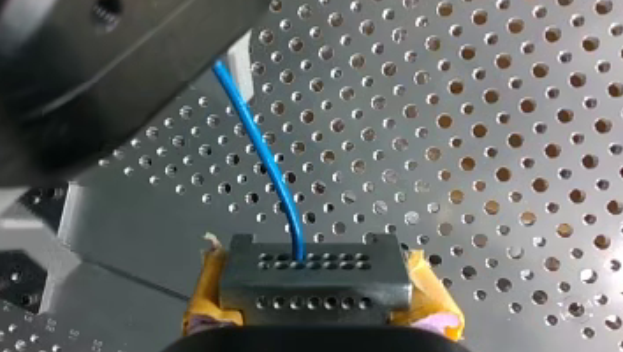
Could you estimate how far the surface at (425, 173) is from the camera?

31.4cm.

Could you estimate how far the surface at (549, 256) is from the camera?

29.8cm.

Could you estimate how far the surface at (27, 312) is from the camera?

38.3cm.

